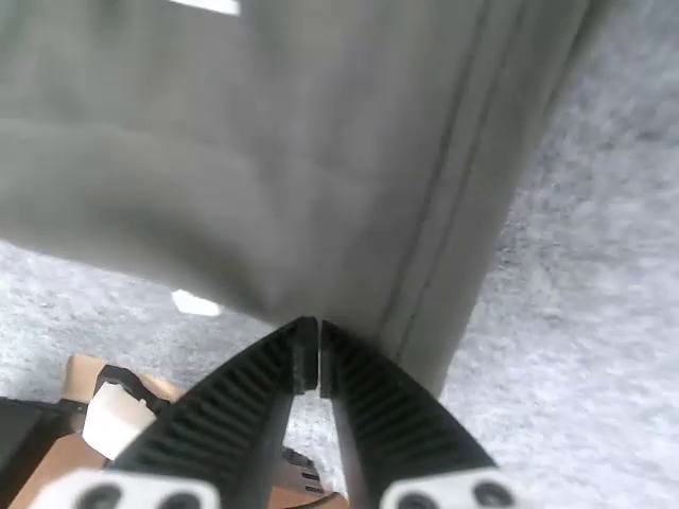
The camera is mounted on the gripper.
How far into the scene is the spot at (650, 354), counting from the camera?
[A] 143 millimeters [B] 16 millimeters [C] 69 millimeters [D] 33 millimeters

[A] 143 millimeters

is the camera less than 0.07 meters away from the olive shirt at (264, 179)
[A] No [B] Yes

[A] No

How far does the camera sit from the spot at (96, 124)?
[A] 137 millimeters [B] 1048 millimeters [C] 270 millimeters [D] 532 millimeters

[A] 137 millimeters

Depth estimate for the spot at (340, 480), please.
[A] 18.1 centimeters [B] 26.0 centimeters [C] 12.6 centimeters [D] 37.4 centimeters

[B] 26.0 centimeters

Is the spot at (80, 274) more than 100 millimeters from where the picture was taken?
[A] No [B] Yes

[B] Yes

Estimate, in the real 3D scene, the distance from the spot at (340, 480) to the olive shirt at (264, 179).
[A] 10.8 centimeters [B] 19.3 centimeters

[B] 19.3 centimeters

